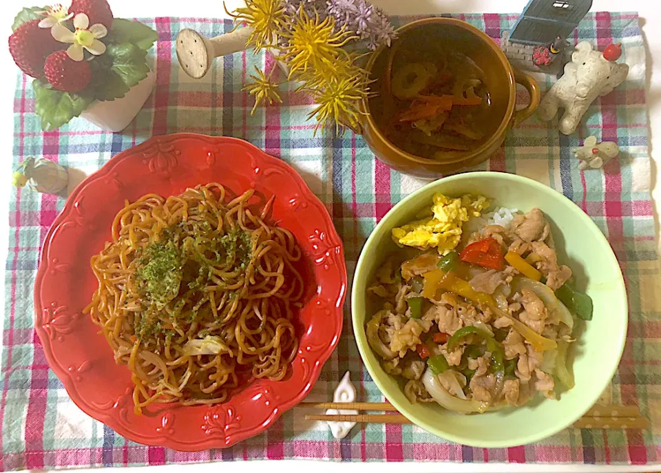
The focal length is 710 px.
<question>Now find how far the green ceramic bowl at pixel column 591, row 333 is from the wooden chopstick at pixel column 585, row 421.</question>
<answer>0.072 m.</answer>
<question>Which thing is bigger actually, the scrambled egg or the wooden chopstick at pixel column 585, row 421?</question>
<answer>The wooden chopstick.</answer>
<question>I'm wondering whether the red scalloped plate is less wide than 0.45 m.</question>
<answer>Yes.</answer>
